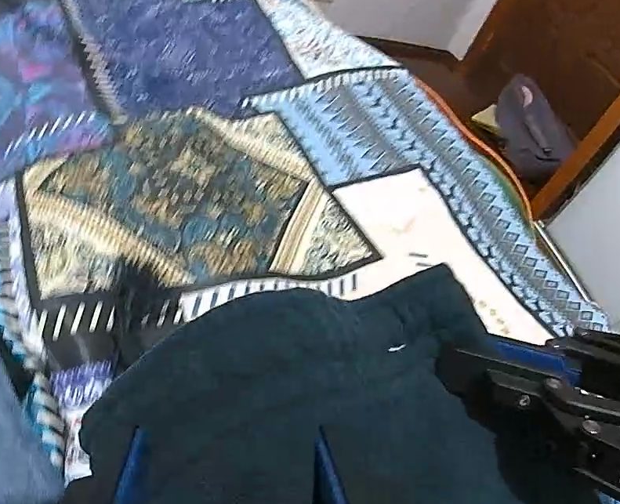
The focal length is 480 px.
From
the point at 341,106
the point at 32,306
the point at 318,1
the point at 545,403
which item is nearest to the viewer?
the point at 545,403

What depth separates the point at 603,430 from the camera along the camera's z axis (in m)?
0.138

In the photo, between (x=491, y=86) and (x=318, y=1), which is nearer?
(x=318, y=1)

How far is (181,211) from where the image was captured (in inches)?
11.38

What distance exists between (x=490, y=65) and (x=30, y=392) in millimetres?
2263

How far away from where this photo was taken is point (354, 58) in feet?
1.634

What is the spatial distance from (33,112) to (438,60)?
219.4 centimetres

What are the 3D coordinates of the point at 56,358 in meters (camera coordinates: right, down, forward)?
(-0.120, 0.049, 0.203)

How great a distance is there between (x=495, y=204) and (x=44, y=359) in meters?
0.388

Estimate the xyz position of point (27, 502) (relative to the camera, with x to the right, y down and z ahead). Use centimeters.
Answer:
(-9.8, 8.7, 13.1)

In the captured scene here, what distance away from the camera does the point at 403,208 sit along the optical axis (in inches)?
15.19

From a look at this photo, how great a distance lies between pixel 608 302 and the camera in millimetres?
1215

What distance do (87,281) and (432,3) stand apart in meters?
2.105

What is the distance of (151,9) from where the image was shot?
1.492 feet

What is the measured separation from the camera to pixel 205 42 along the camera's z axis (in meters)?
0.460

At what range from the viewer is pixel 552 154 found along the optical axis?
159.1cm

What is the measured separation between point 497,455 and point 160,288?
0.189m

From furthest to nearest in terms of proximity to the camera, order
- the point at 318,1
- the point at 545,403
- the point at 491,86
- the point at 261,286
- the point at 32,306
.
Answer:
the point at 491,86, the point at 318,1, the point at 261,286, the point at 32,306, the point at 545,403

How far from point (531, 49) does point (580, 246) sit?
100.7cm

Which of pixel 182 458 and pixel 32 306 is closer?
pixel 182 458

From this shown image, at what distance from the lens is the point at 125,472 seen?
0.270 feet

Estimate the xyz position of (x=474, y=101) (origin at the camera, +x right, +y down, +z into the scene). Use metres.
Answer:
(0.760, -0.690, 2.035)

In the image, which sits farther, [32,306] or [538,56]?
[538,56]
